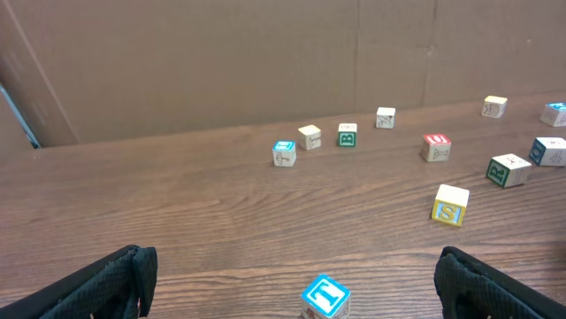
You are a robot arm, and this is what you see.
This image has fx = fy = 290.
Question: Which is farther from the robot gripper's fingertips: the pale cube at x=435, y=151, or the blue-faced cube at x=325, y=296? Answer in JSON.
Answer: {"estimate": "pale cube"}

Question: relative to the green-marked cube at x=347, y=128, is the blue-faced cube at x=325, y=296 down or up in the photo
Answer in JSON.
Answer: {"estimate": "down"}

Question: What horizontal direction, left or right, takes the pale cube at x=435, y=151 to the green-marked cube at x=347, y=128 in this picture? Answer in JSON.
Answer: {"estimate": "left"}

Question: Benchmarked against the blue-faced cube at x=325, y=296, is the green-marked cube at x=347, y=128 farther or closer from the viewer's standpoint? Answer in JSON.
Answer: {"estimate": "farther"}

